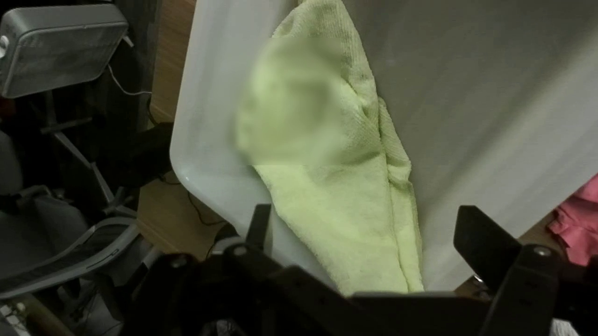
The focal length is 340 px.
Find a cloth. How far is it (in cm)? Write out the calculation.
Position in the image: (318, 141)
Edges: (265, 184), (395, 131)
Apparent size = √((395 − 265)² + (184 − 131)²) = 140 px
True size ≈ 14.1 cm
Distance from the camera = focal length × true size ÷ apparent size = 340 × 14.1 ÷ 140 = 34.2 cm
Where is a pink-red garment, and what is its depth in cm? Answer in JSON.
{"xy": [573, 225], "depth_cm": 52.0}
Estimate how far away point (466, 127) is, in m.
0.291
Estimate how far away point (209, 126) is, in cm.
33.6
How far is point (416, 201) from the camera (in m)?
0.339
